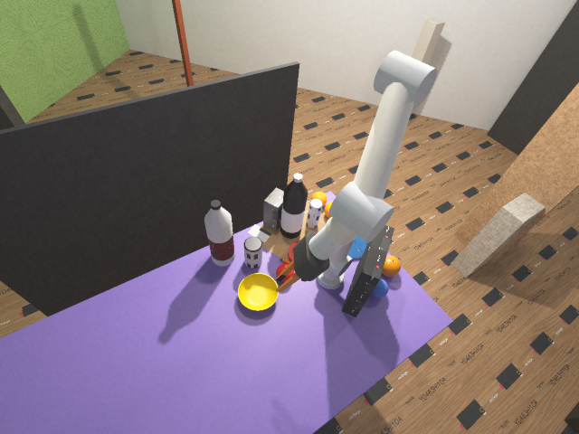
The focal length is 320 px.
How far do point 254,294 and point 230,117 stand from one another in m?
0.73

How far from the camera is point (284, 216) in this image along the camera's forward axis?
1231mm

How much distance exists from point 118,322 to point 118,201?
513 millimetres

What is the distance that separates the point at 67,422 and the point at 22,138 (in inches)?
32.67

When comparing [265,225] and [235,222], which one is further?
[235,222]

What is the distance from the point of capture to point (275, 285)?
114.8 centimetres

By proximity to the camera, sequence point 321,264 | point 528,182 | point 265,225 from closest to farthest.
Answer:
point 321,264 → point 265,225 → point 528,182

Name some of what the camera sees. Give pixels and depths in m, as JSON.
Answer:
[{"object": "can", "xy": [253, 252], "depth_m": 1.130}, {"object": "box", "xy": [273, 209], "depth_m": 1.238}, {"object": "bowl", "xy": [258, 291], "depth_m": 1.158}]

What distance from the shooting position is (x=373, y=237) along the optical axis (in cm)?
59.0

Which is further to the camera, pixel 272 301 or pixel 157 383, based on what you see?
pixel 272 301

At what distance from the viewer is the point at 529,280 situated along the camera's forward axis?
225.0cm

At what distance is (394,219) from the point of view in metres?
2.51

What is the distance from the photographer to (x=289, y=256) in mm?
1237

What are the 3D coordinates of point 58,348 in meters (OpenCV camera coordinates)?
(-0.712, 0.406, 0.992)

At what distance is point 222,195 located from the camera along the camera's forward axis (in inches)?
65.34

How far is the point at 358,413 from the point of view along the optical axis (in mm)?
1659

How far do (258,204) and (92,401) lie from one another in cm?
120.7

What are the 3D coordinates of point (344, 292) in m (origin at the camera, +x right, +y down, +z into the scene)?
(0.202, 0.279, 1.187)
